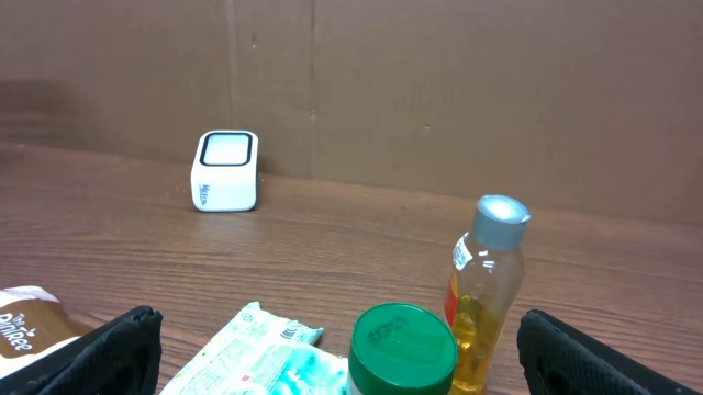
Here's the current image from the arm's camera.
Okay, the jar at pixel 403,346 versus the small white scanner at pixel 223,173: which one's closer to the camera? The jar.
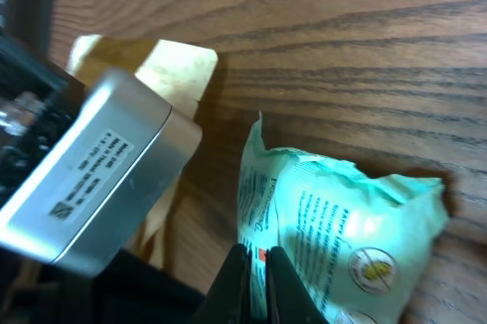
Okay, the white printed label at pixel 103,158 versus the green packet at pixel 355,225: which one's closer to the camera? The white printed label.
